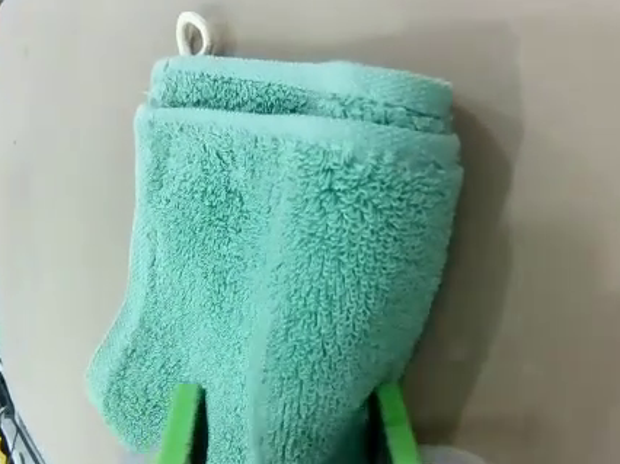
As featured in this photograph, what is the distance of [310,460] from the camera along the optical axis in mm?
130

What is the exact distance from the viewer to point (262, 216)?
148 millimetres

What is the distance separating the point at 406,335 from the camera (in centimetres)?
12.5

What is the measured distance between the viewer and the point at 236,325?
0.166m

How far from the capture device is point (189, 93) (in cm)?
17.8

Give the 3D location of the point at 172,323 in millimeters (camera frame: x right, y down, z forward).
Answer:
(-52, 35, 193)

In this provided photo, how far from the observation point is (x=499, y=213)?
0.405ft

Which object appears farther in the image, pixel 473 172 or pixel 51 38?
pixel 51 38

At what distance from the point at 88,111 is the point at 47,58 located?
0.135 metres

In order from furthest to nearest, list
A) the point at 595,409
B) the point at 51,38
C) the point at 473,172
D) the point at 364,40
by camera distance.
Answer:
the point at 51,38, the point at 364,40, the point at 473,172, the point at 595,409

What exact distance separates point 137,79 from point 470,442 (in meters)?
0.236

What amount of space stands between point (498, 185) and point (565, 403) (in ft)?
0.183

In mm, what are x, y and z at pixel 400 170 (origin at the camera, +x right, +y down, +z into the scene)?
(20, -13, 112)

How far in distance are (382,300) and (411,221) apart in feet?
0.063

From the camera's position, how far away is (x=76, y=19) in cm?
34.5

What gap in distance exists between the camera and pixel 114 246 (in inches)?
11.97

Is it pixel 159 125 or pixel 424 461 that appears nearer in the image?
pixel 424 461

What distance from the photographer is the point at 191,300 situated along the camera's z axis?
0.184 metres

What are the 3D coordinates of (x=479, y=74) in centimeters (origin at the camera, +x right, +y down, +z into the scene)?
(4.3, -4.0, 12.4)

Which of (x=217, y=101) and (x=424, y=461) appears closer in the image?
(x=424, y=461)

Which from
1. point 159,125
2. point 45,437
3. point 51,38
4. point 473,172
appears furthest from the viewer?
point 45,437

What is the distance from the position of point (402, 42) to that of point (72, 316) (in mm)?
350

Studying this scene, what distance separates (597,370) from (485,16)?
89 mm
